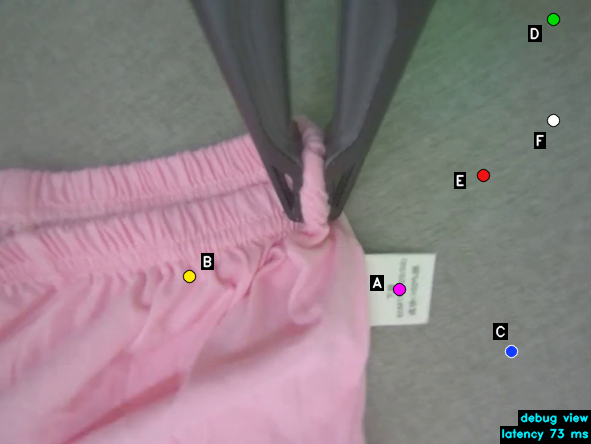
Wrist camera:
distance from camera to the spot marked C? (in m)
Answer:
roughly 0.100 m
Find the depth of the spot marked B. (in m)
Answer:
roughly 0.108 m
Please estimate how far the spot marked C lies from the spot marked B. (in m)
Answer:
roughly 0.120 m
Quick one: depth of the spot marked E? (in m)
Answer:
roughly 0.093 m
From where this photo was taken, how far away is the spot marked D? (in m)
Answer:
roughly 0.085 m
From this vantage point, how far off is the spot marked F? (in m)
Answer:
roughly 0.088 m
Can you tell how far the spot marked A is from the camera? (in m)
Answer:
roughly 0.101 m
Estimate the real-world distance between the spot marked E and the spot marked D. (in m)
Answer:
roughly 0.052 m
